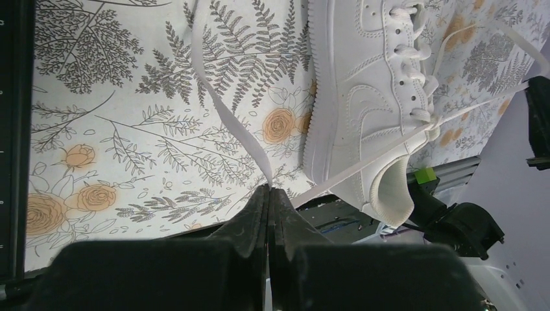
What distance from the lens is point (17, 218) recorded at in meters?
0.180

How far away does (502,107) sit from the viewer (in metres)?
0.618

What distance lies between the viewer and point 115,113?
201 mm

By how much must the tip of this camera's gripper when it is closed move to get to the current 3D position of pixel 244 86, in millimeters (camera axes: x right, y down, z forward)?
(-26, -82, 98)

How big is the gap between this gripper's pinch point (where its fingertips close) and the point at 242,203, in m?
0.174

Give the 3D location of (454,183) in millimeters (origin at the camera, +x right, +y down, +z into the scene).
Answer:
(445, 63, 691)

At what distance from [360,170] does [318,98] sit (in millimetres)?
83

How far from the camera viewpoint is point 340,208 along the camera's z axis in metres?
0.438

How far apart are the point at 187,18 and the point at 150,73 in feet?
0.156

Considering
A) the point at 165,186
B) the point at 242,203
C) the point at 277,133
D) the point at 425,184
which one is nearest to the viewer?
the point at 165,186

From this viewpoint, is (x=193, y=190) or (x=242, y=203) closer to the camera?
(x=193, y=190)

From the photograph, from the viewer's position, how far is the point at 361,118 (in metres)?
0.254

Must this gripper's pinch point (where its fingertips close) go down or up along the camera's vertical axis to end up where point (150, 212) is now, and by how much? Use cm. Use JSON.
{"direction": "down", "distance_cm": 3.2}

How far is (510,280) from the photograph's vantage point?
425mm

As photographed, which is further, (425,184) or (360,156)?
(425,184)

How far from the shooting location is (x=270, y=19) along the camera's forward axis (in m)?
0.230

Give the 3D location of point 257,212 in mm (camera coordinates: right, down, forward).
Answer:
(-7, 20, 103)

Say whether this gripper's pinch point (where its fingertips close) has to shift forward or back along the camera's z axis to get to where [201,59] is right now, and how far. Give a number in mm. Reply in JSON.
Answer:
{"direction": "forward", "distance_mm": 65}

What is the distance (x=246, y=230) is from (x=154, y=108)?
6.54 inches

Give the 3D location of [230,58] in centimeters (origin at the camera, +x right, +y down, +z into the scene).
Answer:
(-3.8, -8.2, 22.8)

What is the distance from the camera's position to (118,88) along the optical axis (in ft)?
0.638

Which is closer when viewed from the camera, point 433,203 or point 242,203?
point 242,203

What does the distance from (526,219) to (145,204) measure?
83.3cm

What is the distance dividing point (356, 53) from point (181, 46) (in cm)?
14.1

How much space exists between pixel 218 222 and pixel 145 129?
0.137 m

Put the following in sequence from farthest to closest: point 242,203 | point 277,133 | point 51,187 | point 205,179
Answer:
point 242,203
point 277,133
point 205,179
point 51,187

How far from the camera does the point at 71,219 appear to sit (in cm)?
22.0
